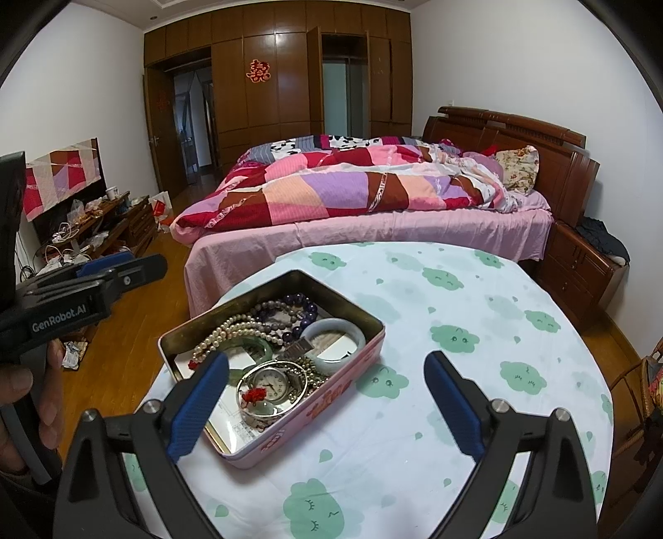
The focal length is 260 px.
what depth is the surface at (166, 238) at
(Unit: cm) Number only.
200

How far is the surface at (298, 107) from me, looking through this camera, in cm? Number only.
262

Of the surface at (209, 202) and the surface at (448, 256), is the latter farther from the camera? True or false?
false

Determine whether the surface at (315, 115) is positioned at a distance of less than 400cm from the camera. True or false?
true

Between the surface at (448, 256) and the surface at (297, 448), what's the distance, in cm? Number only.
38

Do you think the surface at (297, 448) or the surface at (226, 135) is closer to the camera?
surface at (297, 448)

